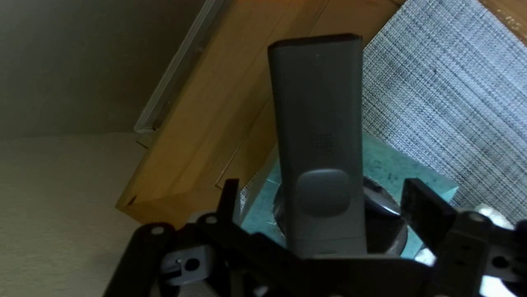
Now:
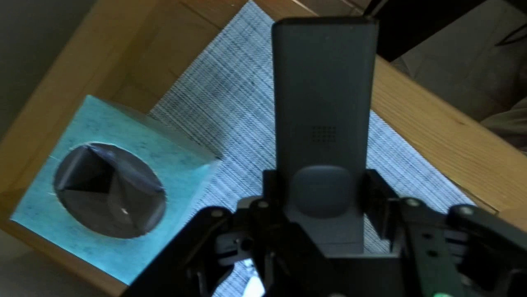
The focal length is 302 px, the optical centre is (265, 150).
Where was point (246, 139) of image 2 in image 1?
[424, 138]
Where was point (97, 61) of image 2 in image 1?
[252, 51]
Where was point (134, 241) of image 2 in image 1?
hidden
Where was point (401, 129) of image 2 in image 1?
out of view
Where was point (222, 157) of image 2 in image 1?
hidden
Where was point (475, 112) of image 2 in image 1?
out of view
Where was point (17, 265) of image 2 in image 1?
hidden
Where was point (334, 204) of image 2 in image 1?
moved
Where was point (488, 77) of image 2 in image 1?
out of view
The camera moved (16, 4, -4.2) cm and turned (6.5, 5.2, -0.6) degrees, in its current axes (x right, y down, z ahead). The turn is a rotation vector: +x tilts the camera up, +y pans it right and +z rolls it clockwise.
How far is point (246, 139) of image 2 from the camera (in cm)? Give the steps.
Same point in image 1: (424, 138)
Lens distortion: small
Corrected for the turn = (424, 138) rotated by (-6.5, -5.2, 0.6) degrees = (391, 174)
Parallax in x = 391 - 246 = 145 px
Pixels from centre = 391 - 265 = 126 px
Depth = (focal length × move right - pixels from centre × move ahead) / parallax = (302 × 16 - 126 × (-4.2)) / 145 = (4832 - (-529.2)) / 145 = 5361.2 / 145 = 37.0 cm
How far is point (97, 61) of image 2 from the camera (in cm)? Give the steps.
Same point in image 1: (252, 51)
Lens distortion: small
Corrected for the turn = (252, 51) rotated by (-6.5, -5.2, 0.6) degrees = (226, 87)
Parallax in x = 226 - 97 = 129 px
Pixels from centre = 226 - 265 = -39 px
Depth = (focal length × move right - pixels from centre × move ahead) / parallax = (302 × 16 - (-39) × (-4.2)) / 129 = (4832 - 163.8) / 129 = 4668.2 / 129 = 36.2 cm
